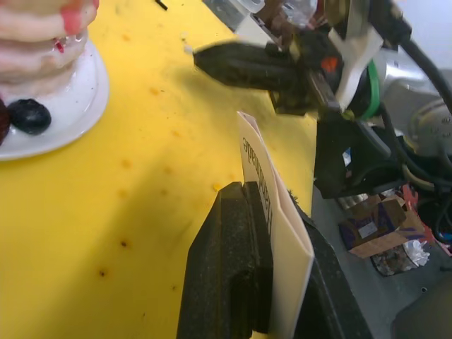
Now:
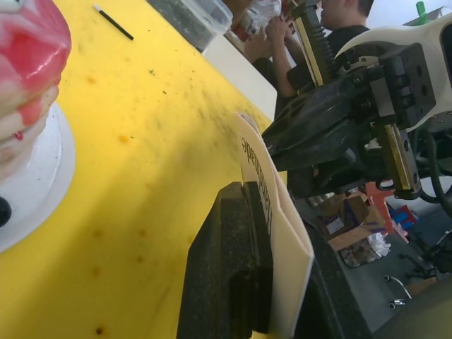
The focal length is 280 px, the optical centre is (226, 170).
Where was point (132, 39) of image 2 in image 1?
[166, 9]
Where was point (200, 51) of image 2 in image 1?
[232, 30]
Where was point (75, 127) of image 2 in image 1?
[110, 73]
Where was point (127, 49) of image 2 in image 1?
[161, 16]
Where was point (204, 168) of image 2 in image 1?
[231, 128]
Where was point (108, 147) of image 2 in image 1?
[139, 95]
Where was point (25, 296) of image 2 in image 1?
[60, 198]
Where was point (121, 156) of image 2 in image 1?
[151, 104]
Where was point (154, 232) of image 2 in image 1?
[179, 171]
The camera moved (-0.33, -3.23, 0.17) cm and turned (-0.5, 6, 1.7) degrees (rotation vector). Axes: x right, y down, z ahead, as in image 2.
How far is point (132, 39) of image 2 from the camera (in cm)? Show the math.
Same point in image 1: (166, 9)
Lens distortion: small
Without the rotation = (166, 9) rotated by (0.5, -6, -1.7) degrees = (129, 3)
Disparity in y = 3 - 39 = -36 px
Pixels from centre = 3 - 170 = -167 px
Depth = (focal length * move down - pixels from centre * move ahead) / disparity = (280 * (-3.23) - (-167) * 0.17) / (-36) = (-904.4 - (-28.39)) / (-36) = -876.01 / (-36) = 24.3 cm
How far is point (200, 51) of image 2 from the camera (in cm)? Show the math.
Same point in image 1: (232, 30)
Lens distortion: small
Without the rotation = (232, 30) rotated by (0.5, -6, -1.7) degrees = (198, 27)
Disparity in y = 27 - 51 = -24 px
Pixels from centre = 27 - 170 = -143 px
Depth = (focal length * move down - pixels from centre * move ahead) / disparity = (280 * (-3.23) - (-143) * 0.17) / (-24) = (-904.4 - (-24.31)) / (-24) = -880.09 / (-24) = 36.7 cm
